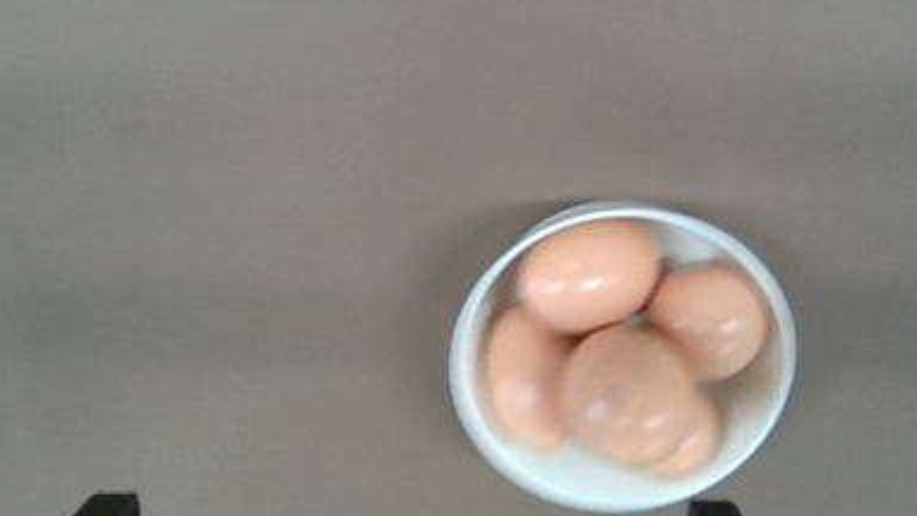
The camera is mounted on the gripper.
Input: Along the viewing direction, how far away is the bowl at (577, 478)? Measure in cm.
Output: 34.2 cm
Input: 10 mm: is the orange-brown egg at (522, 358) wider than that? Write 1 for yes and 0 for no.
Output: 1
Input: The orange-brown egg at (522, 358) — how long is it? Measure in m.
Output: 0.046 m
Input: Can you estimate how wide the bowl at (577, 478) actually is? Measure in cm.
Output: 12.1 cm
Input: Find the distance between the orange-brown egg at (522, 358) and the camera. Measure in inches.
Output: 13.0 in
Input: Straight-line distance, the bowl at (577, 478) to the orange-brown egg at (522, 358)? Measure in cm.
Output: 5.3 cm
